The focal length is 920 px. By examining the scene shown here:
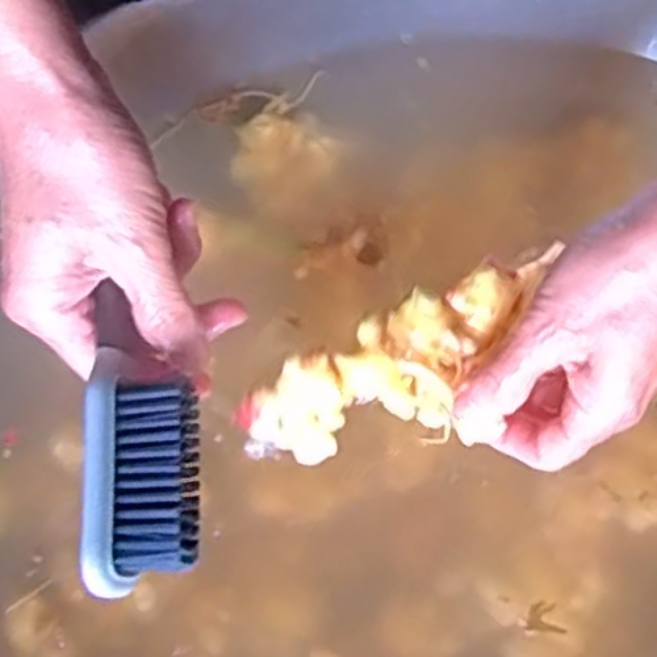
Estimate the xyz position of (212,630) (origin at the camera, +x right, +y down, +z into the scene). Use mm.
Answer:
(-55, 142, 428)

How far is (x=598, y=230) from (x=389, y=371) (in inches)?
3.85

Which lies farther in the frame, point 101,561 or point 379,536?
point 379,536

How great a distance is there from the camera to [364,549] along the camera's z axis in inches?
17.77

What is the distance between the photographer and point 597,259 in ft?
1.092

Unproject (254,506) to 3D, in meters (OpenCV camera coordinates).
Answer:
(-0.036, 0.087, 0.448)

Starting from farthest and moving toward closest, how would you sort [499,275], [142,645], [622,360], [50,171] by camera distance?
1. [142,645]
2. [499,275]
3. [622,360]
4. [50,171]

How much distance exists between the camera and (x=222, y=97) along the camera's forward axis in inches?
17.47

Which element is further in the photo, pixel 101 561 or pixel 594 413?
pixel 594 413

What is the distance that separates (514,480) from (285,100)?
21.9cm

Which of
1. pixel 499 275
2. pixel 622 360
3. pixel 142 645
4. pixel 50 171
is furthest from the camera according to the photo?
pixel 142 645

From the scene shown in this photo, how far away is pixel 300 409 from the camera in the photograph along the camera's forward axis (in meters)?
0.382

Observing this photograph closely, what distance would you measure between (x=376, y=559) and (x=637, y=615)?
0.411ft

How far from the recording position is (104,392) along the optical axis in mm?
308

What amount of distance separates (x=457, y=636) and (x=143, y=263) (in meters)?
0.244

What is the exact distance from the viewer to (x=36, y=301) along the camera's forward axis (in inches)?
12.14

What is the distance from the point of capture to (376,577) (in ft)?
1.469

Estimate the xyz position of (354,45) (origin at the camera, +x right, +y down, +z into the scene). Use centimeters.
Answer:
(1.2, -13.7, 44.9)

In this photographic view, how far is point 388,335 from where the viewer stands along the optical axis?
37.3cm

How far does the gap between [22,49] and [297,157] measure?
19.7 cm

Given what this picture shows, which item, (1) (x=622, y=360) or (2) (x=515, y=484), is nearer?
(1) (x=622, y=360)

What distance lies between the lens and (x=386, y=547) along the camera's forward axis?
45.3 centimetres

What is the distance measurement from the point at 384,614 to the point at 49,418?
0.186 m
